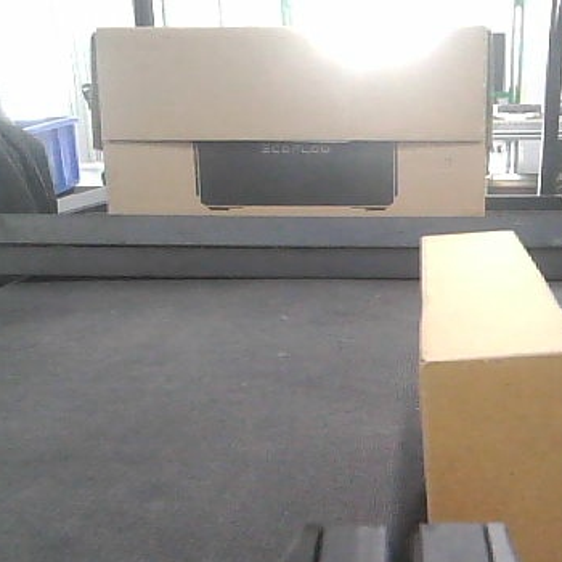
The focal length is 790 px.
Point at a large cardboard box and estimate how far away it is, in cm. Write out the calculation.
Location: (286, 121)
Endpoints: (100, 122), (487, 122)
Size in the image = 487 - 100 = 387 px
Physical size ≈ 48.2 cm
Distance = focal length · physical size / size in the image = 790 · 48.2 / 387 = 98.4 cm
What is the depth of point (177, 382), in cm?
67.7
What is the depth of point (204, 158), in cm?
100.9
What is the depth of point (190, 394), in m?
0.651
